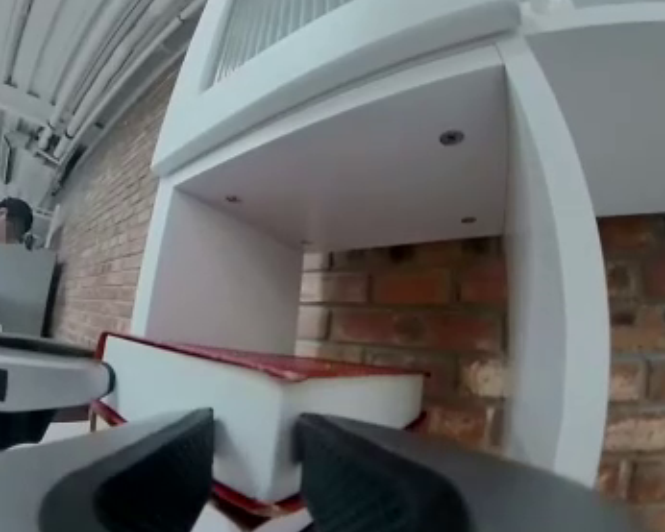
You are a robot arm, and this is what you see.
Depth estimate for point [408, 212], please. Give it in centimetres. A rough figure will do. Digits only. 27
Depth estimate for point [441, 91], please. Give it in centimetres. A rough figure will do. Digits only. 13
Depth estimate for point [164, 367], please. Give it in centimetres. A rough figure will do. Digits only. 11
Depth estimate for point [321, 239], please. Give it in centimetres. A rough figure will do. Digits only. 35
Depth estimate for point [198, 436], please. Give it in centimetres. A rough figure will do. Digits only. 8
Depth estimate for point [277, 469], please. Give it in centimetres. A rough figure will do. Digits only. 9
